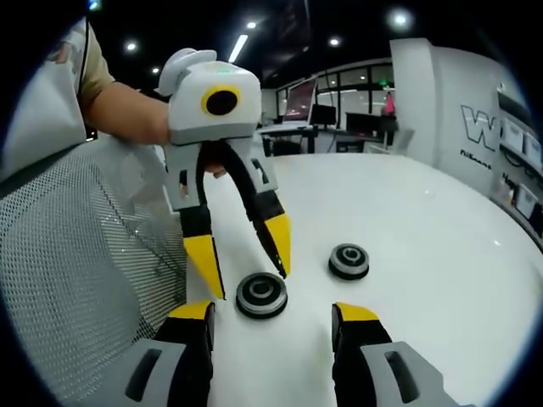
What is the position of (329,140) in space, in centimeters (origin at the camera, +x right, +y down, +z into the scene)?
(64.4, -86.8, 186.9)

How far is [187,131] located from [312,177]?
35.9 centimetres

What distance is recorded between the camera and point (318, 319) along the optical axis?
0.130 metres

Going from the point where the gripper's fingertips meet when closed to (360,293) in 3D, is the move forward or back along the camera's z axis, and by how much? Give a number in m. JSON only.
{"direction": "forward", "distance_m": 0.022}

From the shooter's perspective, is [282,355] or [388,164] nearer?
[282,355]

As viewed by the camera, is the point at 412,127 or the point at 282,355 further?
the point at 412,127

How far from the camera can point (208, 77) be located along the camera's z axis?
91 mm

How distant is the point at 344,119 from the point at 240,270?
4141 mm

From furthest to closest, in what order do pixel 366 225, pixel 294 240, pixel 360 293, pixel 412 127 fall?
1. pixel 412 127
2. pixel 366 225
3. pixel 294 240
4. pixel 360 293

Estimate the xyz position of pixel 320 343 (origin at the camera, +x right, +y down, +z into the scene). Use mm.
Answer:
(36, 99, 109)

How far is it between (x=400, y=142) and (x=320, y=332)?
84.43 inches

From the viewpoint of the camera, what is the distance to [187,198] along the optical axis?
0.396ft

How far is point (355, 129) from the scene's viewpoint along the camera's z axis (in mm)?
2547

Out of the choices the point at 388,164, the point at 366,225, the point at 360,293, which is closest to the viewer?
the point at 360,293

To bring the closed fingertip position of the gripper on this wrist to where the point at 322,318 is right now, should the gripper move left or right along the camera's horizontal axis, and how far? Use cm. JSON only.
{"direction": "right", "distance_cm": 3.7}

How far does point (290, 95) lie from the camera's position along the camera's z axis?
0.827 meters

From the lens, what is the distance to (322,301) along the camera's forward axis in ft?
0.476

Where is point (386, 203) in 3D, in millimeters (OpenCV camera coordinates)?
(229, -26, 313)

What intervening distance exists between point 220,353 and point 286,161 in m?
0.567

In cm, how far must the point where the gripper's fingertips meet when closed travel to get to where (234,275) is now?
6.6

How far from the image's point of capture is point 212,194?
1.179 feet

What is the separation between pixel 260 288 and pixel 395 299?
5.27 inches

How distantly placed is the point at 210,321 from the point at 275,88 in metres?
5.454

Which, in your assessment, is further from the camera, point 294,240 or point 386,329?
point 294,240

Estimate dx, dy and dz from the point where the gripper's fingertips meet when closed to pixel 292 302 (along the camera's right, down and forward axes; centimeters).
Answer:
(1.3, 1.6, 2.1)

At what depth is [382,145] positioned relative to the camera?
1.877m

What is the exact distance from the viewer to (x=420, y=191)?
0.377 metres
